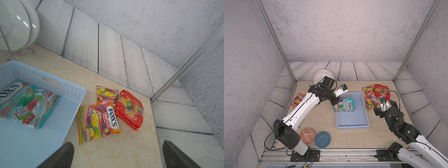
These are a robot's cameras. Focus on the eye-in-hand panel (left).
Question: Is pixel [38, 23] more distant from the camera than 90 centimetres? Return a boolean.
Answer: False

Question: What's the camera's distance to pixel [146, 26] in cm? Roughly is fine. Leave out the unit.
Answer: 46

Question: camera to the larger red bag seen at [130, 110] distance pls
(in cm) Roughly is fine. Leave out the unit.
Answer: 42

